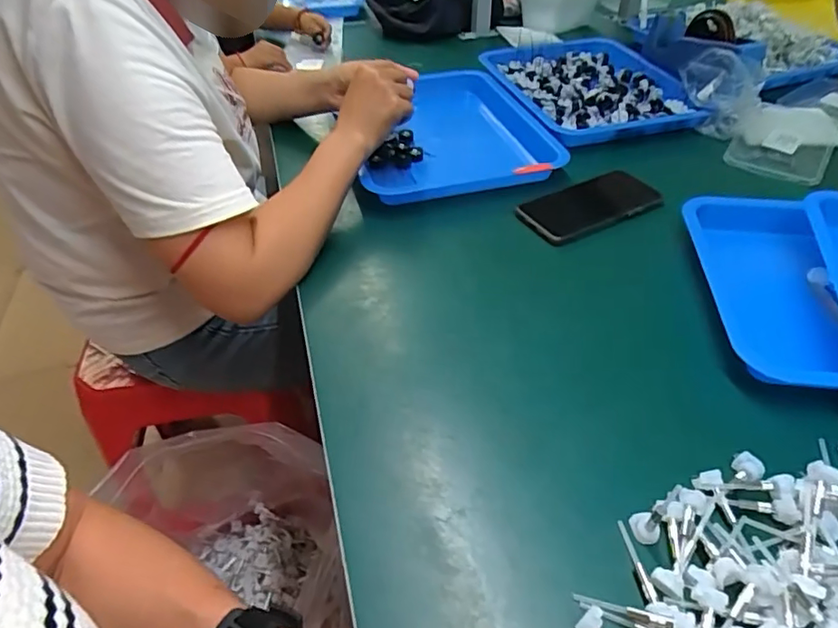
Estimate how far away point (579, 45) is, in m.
0.829
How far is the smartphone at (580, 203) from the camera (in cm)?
64.2
